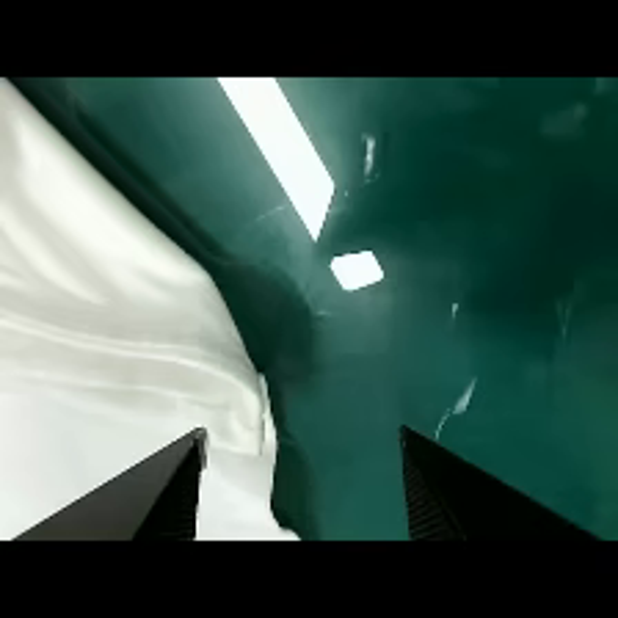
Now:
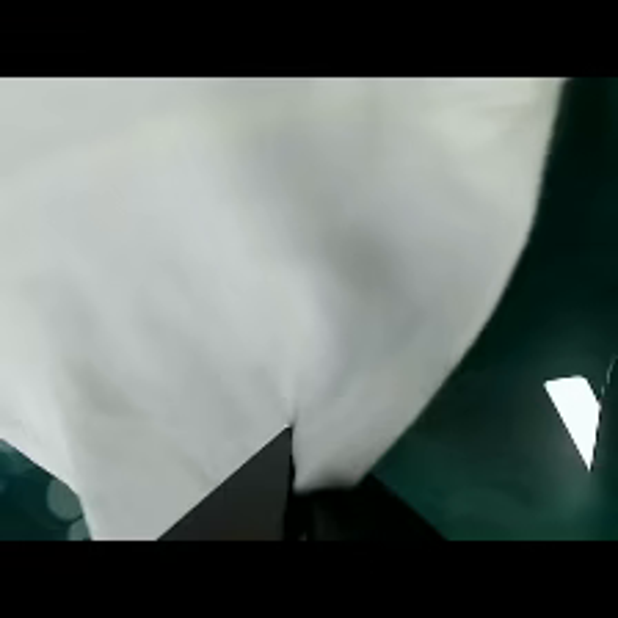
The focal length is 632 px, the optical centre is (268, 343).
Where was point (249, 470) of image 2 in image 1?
on the gripper
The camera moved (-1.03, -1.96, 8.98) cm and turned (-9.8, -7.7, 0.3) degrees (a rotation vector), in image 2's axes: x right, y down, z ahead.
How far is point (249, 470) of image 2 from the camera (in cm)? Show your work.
Match in image 1: it moves with the camera, so can't triangulate
Depth ≈ 13.7 cm
